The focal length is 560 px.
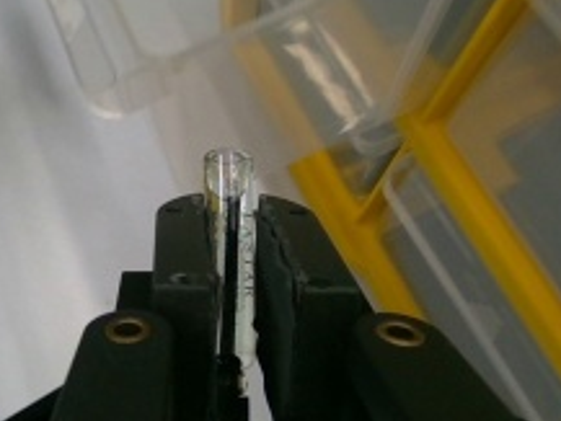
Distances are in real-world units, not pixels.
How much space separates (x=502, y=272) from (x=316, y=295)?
0.397ft

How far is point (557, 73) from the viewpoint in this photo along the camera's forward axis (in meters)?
0.144

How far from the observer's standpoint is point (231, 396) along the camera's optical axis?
8.6 centimetres

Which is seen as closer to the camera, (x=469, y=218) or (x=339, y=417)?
(x=339, y=417)

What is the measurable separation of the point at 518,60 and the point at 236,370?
0.111 metres

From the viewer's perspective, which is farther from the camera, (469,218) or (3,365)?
(3,365)

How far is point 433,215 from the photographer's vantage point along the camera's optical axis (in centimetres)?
20.1

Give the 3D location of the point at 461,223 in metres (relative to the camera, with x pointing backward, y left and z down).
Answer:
(-0.190, -0.055, 0.004)

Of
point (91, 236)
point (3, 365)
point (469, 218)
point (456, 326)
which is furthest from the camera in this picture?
point (91, 236)

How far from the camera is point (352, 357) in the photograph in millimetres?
73

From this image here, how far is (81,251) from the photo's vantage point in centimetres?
28.6

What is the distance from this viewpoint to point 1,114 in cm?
30.8

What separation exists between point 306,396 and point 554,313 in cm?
11.9

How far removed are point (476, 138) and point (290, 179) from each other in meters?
0.140

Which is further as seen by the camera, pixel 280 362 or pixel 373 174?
pixel 373 174

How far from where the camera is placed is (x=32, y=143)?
305 mm

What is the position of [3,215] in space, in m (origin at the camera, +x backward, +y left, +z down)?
(-0.288, 0.152, 0.003)

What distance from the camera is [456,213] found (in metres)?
0.190

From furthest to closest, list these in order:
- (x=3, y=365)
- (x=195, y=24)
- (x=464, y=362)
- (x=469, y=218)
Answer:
(x=195, y=24)
(x=3, y=365)
(x=469, y=218)
(x=464, y=362)

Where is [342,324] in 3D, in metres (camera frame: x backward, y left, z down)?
(-0.076, -0.008, 0.015)

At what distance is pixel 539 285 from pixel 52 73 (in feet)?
0.907

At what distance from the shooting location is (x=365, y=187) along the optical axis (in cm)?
26.3
